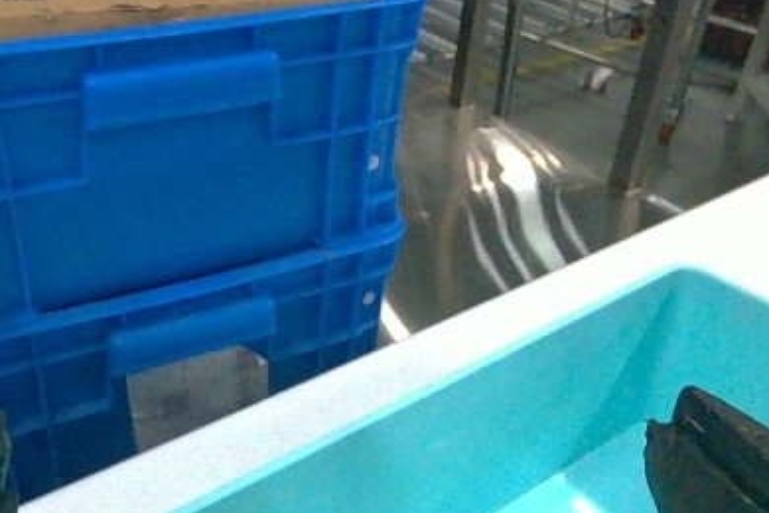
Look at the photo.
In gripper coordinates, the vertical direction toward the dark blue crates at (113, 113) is down.
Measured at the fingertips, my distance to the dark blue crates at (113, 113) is 0.316 m.
